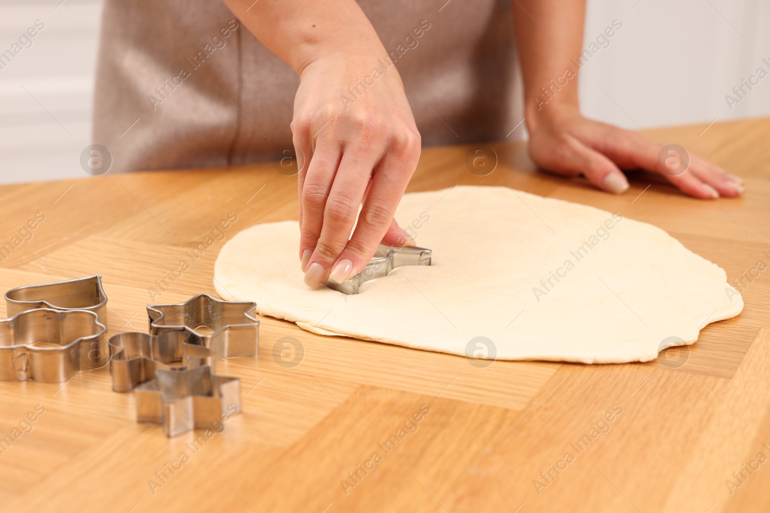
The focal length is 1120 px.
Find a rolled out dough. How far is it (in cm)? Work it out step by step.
Position in the image: (499, 281)
Opposite edges: (214, 274), (737, 293)
Apparent size = sqrt((737 - 214)^2 + (293 - 274)^2) = 523 px
True size ≈ 32.8 cm
Distance from the camera = focal length * true size / apparent size = 1120 * 32.8 / 523 = 70.2 cm
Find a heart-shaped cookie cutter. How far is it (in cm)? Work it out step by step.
Position in the image: (60, 297)
Opposite edges: (6, 298), (106, 295)
Apparent size = sqrt((106 - 6)^2 + (298 - 295)^2) = 100 px
True size ≈ 5.9 cm
Distance from the camera = focal length * true size / apparent size = 1120 * 5.9 / 100 = 66.1 cm
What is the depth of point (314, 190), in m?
0.666
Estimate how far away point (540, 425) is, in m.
0.566
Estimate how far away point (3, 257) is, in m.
0.742
